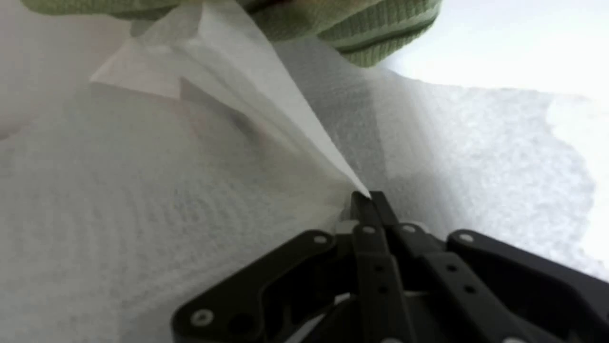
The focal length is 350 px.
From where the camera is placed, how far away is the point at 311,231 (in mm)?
122

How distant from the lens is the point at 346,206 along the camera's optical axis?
183mm

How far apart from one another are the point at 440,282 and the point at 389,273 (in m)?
0.013

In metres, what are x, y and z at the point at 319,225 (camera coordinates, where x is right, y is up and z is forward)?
(0.008, -0.027, 0.183)

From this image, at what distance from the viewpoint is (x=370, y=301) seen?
83 mm

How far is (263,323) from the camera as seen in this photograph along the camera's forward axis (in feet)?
0.286

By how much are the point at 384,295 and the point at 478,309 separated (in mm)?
21

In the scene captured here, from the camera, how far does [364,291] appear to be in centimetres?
8.8

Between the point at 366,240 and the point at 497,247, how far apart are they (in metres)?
0.042

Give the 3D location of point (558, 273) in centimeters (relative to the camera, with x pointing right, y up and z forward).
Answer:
(7.3, -2.9, 10.1)

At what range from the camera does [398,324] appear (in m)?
0.074

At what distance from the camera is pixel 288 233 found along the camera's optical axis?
18.2cm

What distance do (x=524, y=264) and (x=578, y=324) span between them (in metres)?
0.019

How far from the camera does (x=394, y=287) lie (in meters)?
0.089

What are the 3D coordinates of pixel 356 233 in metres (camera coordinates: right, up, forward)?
(0.018, -0.022, 0.125)

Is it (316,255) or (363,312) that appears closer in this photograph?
(363,312)

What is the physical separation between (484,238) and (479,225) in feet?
0.271

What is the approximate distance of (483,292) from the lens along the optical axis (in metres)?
0.087

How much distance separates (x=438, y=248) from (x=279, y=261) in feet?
0.169
